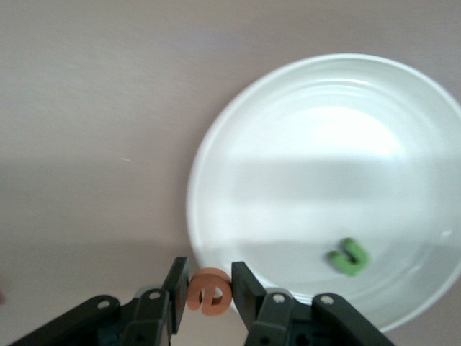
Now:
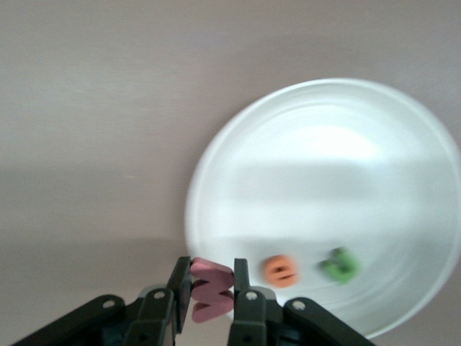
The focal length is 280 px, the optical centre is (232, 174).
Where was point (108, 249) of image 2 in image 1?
[102, 238]
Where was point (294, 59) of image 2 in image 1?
[304, 34]
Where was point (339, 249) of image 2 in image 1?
[349, 239]
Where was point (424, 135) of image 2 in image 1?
[444, 117]
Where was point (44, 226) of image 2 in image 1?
[34, 213]
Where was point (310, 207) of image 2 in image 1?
[317, 195]
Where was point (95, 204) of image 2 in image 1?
[88, 189]
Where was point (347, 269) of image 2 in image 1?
[356, 260]
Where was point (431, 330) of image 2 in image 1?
[441, 325]
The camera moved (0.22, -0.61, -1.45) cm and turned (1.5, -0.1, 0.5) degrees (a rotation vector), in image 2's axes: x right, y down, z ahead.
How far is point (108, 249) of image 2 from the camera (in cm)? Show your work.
Same point in image 1: (102, 238)
Lens distortion: small
Without the rotation = (102, 238) rotated by (-1.5, 0.1, -0.5) degrees = (102, 247)
Parallax in x = 102 - 108 = -6 px, too small to triangulate
Depth ≈ 22.5 cm
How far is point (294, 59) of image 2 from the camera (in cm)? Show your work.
Same point in image 1: (304, 34)
Lens distortion: small
Without the rotation = (304, 34) rotated by (-1.5, 0.1, -0.5) degrees = (302, 42)
Parallax in y = 42 - 59 = -17 px
Pixels from centre = 42 - 174 = -132 px
Depth = (focal length × move down - pixels from centre × move ahead) / parallax = (280 × (-0.61) - (-132) × (-1.45)) / (-17) = (-170.8 - 191.4) / (-17) = -362.2 / (-17) = 21.3 cm
